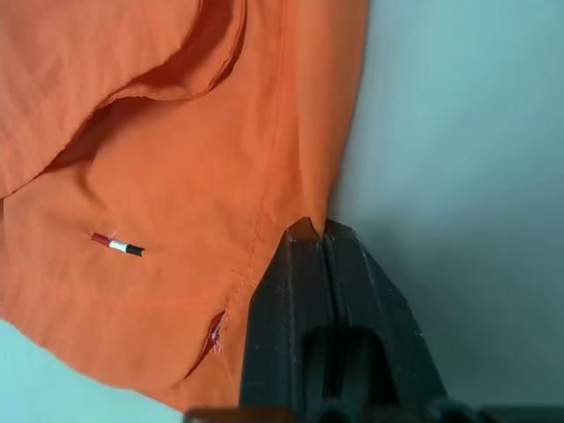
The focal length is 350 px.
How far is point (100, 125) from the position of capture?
5.71 inches

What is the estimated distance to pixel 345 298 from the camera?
65 mm

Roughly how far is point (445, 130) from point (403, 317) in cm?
5.0

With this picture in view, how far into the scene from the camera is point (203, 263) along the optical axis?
0.121 metres

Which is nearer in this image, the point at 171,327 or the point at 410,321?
the point at 410,321

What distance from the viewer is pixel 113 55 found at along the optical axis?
0.136 meters

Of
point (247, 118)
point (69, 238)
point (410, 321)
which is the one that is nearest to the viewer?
point (410, 321)

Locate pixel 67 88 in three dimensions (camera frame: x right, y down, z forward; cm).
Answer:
(-9.4, -5.5, 15.3)

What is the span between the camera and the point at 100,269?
0.146 m

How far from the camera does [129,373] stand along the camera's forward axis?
0.132 m

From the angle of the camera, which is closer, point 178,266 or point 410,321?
point 410,321

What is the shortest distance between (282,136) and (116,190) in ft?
0.269

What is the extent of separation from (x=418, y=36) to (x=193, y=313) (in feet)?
0.357

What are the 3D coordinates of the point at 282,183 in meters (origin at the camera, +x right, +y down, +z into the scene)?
(0.000, -0.008, 0.102)

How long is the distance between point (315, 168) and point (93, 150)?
0.356 feet

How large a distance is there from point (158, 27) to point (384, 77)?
8.3 cm

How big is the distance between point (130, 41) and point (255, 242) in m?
0.091

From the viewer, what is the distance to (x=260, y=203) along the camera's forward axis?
10.7 centimetres

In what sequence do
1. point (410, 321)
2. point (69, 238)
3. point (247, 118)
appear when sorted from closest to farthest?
point (410, 321), point (247, 118), point (69, 238)

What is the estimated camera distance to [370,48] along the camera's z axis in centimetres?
9.5

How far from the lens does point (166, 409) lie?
0.130 metres

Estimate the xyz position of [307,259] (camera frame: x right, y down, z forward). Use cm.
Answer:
(0.5, 1.0, 7.3)

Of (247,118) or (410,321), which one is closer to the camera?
(410,321)
